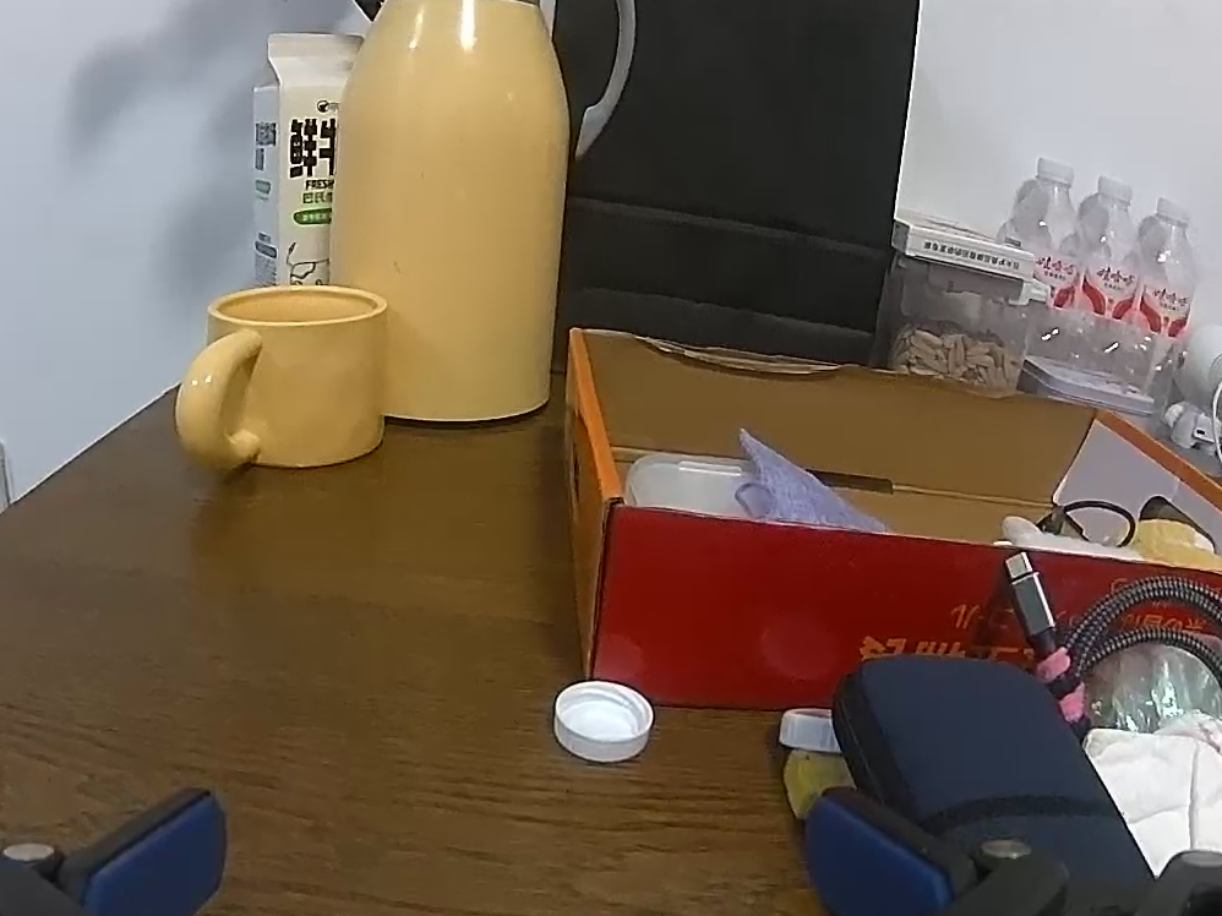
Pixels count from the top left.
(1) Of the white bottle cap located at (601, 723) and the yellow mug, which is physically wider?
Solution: the yellow mug
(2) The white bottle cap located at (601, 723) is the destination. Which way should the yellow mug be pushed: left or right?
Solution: right
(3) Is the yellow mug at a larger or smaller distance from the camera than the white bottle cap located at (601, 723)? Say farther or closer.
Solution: farther
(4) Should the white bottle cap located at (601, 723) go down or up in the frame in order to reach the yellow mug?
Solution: up
